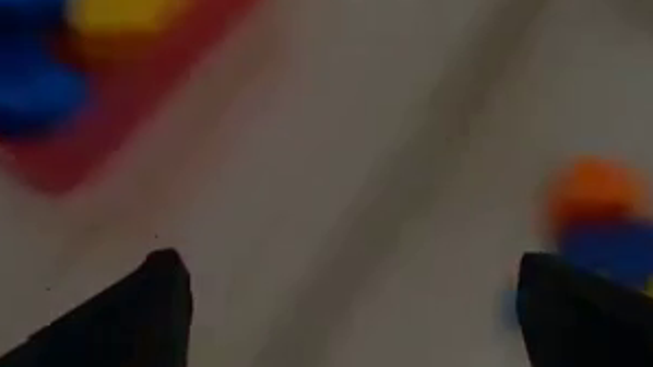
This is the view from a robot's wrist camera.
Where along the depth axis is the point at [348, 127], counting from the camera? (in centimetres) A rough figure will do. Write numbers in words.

thirty-three centimetres

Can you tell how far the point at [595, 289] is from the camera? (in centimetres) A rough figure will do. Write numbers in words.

nine centimetres

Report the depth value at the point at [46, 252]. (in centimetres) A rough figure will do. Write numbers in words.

twenty-nine centimetres

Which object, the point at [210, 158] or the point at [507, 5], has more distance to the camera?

the point at [507, 5]

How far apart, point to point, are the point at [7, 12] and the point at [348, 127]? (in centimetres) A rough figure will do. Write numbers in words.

sixteen centimetres

